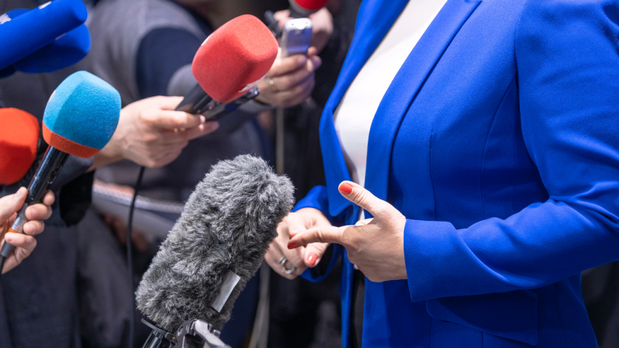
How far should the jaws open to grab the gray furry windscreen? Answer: 10.3 cm
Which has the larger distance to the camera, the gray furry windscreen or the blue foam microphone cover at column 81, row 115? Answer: The blue foam microphone cover
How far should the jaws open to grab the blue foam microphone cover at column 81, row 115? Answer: 9.6 cm
